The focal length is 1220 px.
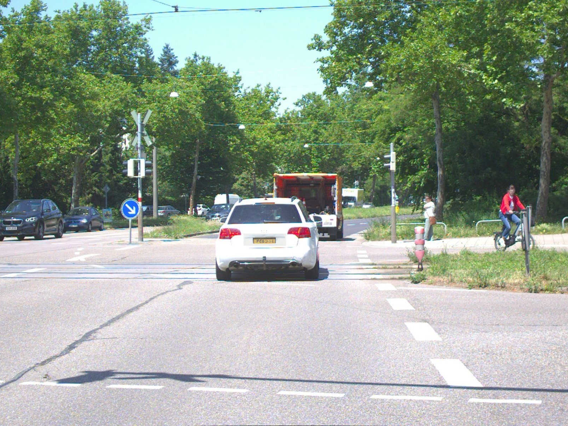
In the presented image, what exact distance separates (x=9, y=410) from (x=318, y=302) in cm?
804

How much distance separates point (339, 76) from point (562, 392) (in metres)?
42.7

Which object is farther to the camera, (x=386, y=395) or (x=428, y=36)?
(x=428, y=36)

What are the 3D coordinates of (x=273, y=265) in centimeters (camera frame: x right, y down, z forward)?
(-17, 83, 1958)

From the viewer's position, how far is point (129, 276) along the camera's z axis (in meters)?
22.5

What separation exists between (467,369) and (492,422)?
230 centimetres

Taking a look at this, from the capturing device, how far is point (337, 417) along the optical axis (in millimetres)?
8147

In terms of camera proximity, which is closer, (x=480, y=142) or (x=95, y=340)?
(x=95, y=340)

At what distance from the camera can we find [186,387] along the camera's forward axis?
9.31 meters

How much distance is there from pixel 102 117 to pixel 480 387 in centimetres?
7125

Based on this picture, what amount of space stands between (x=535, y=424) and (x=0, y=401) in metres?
3.81

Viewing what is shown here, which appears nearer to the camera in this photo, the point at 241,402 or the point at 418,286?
the point at 241,402

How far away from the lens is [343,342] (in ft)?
38.8

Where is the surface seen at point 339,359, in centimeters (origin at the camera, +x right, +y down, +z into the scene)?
(49, 128, 1078)

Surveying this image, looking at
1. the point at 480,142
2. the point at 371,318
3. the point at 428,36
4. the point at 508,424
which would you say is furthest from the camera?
the point at 480,142

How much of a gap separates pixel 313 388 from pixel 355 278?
12.2m

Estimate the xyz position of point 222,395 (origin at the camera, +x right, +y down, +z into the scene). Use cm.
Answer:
(-45, 133, 890)

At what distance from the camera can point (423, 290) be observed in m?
17.8

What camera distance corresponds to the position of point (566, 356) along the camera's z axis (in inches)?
423

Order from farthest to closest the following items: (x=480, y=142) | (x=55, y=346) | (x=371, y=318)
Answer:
(x=480, y=142) > (x=371, y=318) > (x=55, y=346)

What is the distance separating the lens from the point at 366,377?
971cm

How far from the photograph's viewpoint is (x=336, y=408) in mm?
8424

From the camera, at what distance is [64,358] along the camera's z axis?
10828 millimetres
